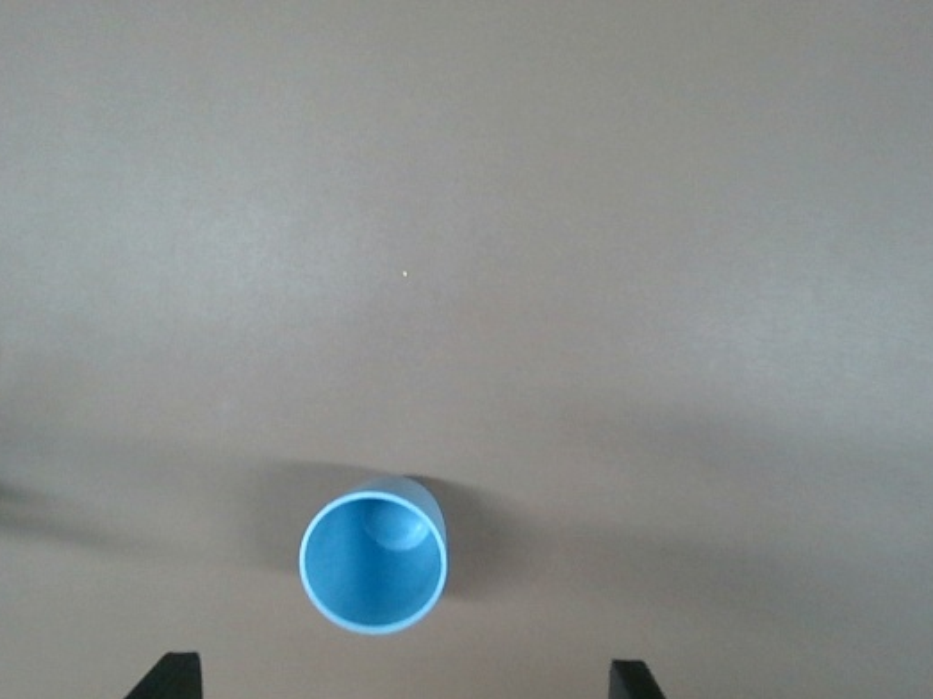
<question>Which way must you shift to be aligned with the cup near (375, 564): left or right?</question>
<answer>Confirmed: left.</answer>
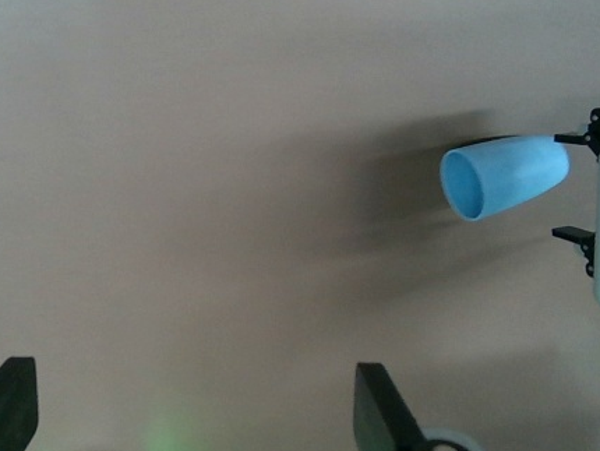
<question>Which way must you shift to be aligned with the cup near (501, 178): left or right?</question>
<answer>Confirmed: right.</answer>
